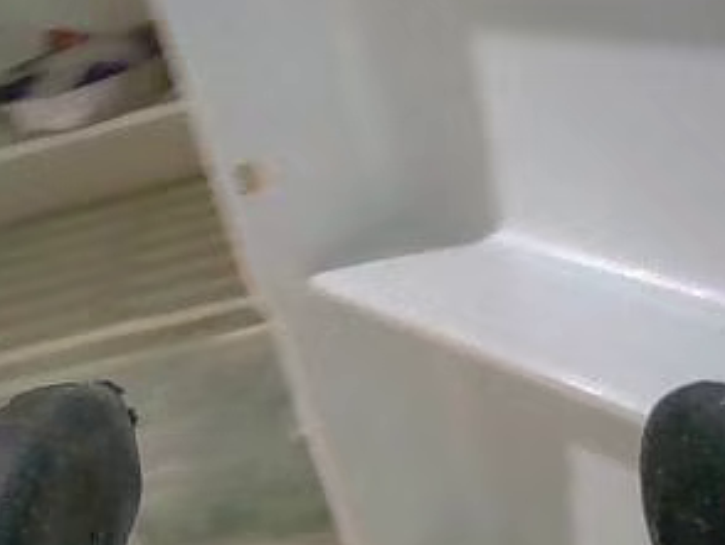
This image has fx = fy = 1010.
Tell me if pixel (x=538, y=23) is beyond 690 mm from the camera. Format: JSON
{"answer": false}
Please report the distance between the lens and pixel (x=299, y=107). (Unit: mm) Format: JSON
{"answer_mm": 491}
camera to pixel (x=504, y=528) distance pls
(Unit: mm) Format: JSON
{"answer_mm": 597}
Camera-to-pixel (x=198, y=13) range? (Unit: mm) Format: JSON
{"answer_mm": 458}
Judging by depth only, is pixel (x=713, y=440) nearer to the viewer than pixel (x=654, y=368)? Format: JSON
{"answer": true}
distance pixel (x=198, y=13) and pixel (x=378, y=437)
(Unit: mm) Format: JSON
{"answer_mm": 249}
How far does the camera sit from pixel (x=378, y=437)? (Unit: mm) Format: JSON
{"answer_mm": 568}
